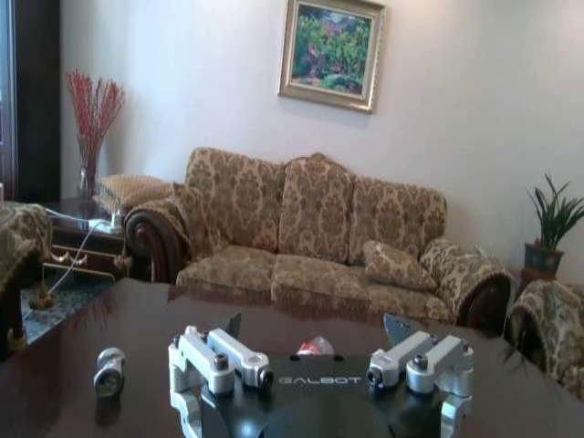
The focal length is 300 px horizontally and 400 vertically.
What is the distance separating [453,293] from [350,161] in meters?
1.17

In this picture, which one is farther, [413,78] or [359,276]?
[413,78]

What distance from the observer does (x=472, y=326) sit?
1773 mm

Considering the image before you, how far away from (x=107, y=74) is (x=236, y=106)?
3.589 feet

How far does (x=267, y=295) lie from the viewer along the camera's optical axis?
167.9cm

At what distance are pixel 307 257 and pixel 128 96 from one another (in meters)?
1.82

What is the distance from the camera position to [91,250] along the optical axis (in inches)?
69.74

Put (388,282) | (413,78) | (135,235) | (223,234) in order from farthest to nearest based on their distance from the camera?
(413,78), (223,234), (388,282), (135,235)

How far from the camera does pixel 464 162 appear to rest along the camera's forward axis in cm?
259.2

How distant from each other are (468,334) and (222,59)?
7.491 feet

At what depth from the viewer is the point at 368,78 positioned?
8.200 ft

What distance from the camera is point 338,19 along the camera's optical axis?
243.3cm

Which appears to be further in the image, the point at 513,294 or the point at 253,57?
the point at 253,57

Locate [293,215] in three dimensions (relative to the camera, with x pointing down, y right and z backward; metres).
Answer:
(-0.043, -0.017, -2.287)

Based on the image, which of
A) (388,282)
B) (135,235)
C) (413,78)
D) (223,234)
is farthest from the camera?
(413,78)

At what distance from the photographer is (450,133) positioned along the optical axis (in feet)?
8.43

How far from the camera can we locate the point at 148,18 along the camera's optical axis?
2425mm

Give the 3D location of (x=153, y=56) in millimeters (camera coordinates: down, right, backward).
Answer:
(-1043, -1182, -2455)

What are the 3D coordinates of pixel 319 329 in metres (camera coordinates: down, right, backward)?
(0.306, 0.092, -1.134)

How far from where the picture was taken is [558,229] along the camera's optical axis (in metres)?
2.38

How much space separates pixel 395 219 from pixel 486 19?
1.53 meters

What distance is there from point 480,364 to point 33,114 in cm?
304.9

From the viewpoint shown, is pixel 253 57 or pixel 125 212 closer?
pixel 125 212
